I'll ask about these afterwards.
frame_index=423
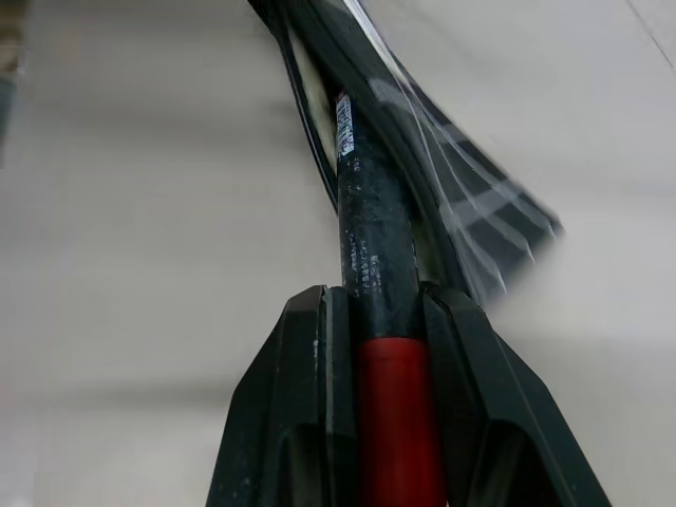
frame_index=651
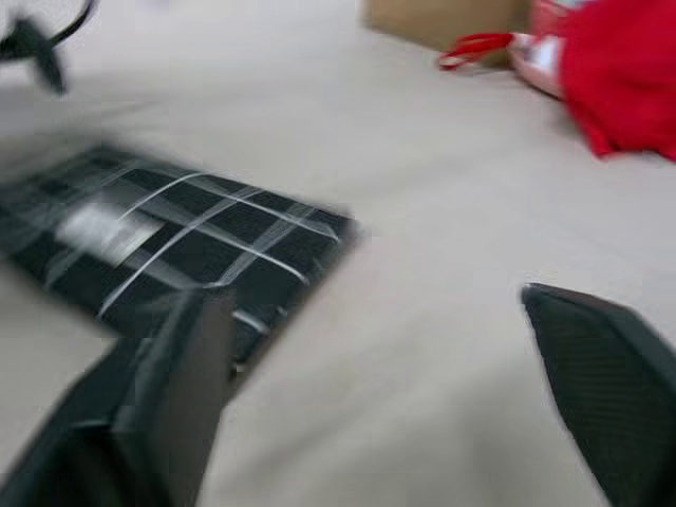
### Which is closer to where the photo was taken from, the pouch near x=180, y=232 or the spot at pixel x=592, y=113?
The pouch near x=180, y=232

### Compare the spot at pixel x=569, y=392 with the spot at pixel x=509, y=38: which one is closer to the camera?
The spot at pixel x=569, y=392

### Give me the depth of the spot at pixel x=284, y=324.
194 mm

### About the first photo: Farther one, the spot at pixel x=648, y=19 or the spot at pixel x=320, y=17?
The spot at pixel x=648, y=19

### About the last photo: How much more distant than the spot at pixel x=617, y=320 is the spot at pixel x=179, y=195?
162 mm

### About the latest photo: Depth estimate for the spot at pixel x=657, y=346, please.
65 mm

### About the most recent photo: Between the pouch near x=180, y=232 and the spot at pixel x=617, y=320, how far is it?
190 mm

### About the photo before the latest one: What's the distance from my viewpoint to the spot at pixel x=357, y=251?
95 mm

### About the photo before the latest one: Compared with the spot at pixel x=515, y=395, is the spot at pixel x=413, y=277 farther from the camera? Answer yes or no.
Yes

